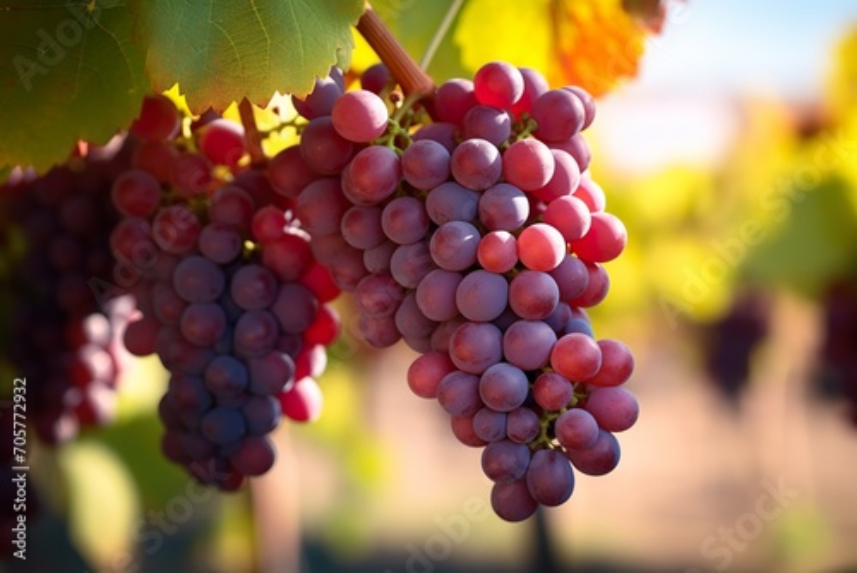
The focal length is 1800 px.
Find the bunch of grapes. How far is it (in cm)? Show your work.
Pixel: (475, 261)
Edges: (376, 69), (592, 474)
Apparent size = sqrt((592 - 376)^2 + (474 - 69)^2) = 459 px
Physical size: about 15.4 cm
Depth = focal length * physical size / apparent size = 1800 * 15.4 / 459 = 60.4 cm
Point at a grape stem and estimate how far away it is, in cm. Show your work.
Pixel: (251, 132)
Edges: (244, 98), (259, 165)
Apparent size = sqrt((259 - 244)^2 + (165 - 98)^2) = 69 px
Physical size: about 2.6 cm
Depth = focal length * physical size / apparent size = 1800 * 2.6 / 69 = 67.8 cm
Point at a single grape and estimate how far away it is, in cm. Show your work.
Pixel: (359, 115)
Edges: (331, 110), (386, 122)
Apparent size = sqrt((386 - 331)^2 + (122 - 110)^2) = 56 px
Physical size: about 1.9 cm
Depth = focal length * physical size / apparent size = 1800 * 1.9 / 56 = 61.1 cm
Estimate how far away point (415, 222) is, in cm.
60.5
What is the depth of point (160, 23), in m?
0.596
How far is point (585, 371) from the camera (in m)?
0.578
